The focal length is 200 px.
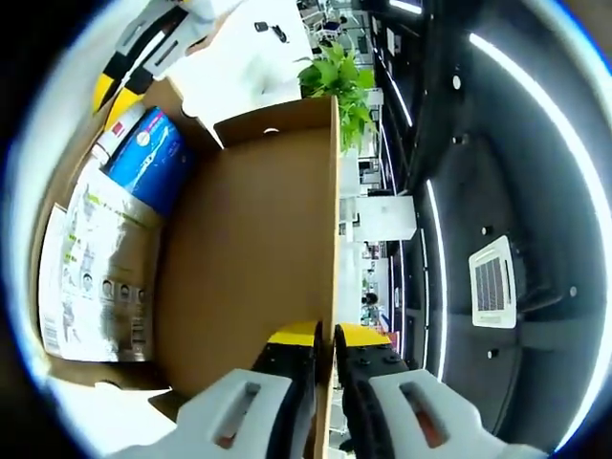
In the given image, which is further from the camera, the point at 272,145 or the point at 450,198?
the point at 450,198

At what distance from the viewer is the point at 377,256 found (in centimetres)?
567.7

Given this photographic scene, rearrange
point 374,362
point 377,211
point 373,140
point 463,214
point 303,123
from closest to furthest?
point 374,362 < point 303,123 < point 463,214 < point 377,211 < point 373,140

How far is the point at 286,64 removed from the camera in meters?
0.650

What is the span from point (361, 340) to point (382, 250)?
19.289ft

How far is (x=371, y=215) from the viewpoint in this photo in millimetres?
5256

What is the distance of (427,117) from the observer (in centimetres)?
317.9

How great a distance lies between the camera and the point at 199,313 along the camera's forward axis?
14.1 cm

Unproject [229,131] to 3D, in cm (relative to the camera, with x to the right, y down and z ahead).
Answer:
(-11.6, -13.1, 21.7)

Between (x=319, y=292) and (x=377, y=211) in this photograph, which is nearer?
(x=319, y=292)

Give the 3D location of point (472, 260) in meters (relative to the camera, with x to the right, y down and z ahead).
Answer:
(2.027, 0.366, 2.113)

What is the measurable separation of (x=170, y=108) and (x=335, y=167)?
215 millimetres

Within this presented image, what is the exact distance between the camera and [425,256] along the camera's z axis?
4469mm

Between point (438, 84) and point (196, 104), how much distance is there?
3.984 meters

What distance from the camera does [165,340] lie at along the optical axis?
0.134 m

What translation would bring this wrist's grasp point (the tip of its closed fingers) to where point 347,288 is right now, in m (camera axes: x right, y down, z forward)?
(0.120, 0.212, 0.820)

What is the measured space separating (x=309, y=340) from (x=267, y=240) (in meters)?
0.093

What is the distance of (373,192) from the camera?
5.515 meters

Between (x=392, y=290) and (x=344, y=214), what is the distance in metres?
3.384

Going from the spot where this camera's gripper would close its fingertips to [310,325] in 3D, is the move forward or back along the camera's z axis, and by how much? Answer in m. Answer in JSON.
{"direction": "back", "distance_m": 0.028}

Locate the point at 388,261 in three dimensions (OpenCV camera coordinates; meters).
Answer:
(1.979, 0.825, 5.598)

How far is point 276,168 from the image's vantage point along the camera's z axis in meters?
0.190

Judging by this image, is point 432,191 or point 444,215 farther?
point 432,191

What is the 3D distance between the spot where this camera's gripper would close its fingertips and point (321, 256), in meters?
0.042

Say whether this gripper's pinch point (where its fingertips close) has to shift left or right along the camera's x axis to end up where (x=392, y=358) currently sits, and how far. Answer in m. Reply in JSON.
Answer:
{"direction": "right", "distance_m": 0.019}

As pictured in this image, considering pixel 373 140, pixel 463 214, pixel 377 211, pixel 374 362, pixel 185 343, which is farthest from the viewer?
pixel 373 140

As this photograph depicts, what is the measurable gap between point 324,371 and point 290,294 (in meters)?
0.061
